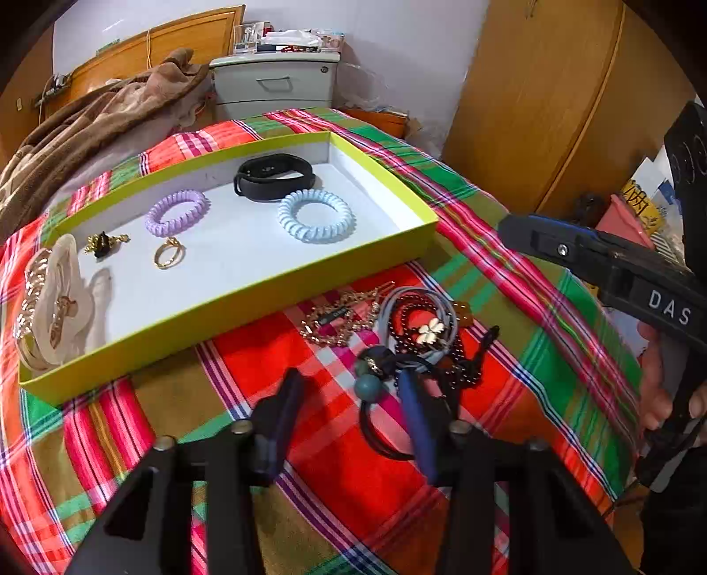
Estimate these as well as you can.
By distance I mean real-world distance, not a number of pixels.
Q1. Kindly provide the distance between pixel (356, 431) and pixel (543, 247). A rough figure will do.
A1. About 12 cm.

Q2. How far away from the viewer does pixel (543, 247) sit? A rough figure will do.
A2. About 10 cm.

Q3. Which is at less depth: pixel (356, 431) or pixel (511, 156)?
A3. Pixel (356, 431).

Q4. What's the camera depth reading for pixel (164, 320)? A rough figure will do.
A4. About 9 cm.

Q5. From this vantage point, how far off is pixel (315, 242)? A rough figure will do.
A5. About 17 cm.

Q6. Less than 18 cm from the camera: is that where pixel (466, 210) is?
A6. Nope.

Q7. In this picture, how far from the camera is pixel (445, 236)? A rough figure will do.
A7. About 20 cm.

